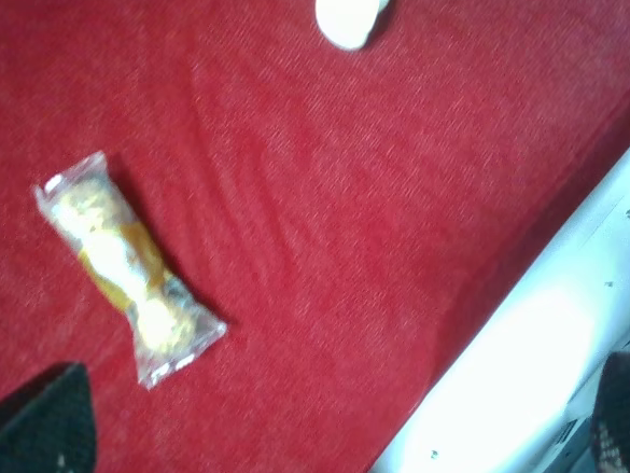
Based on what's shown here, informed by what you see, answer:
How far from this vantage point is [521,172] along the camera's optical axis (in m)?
0.428

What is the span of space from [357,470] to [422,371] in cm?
7.4

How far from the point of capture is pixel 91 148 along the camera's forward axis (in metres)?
0.410

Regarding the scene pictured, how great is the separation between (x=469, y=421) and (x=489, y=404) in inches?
0.69

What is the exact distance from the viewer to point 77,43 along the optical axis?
0.413 m

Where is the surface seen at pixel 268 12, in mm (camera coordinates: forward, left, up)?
(421, 29, 143)

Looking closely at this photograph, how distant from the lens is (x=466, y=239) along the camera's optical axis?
0.422m

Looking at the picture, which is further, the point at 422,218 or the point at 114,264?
the point at 422,218

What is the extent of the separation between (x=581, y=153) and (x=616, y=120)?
33 mm

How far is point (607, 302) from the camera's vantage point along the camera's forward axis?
1.427 feet

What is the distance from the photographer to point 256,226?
414 millimetres

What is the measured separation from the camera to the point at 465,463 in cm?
42.3

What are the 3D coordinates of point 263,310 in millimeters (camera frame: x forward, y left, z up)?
(411, 33, -47)

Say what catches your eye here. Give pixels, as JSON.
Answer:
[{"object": "clear snack packet", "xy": [127, 267]}]

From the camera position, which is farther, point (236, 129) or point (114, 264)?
point (236, 129)

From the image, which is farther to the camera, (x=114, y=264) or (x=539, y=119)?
(x=539, y=119)

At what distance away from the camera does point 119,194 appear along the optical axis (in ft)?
1.290

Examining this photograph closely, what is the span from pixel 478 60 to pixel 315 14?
111 mm
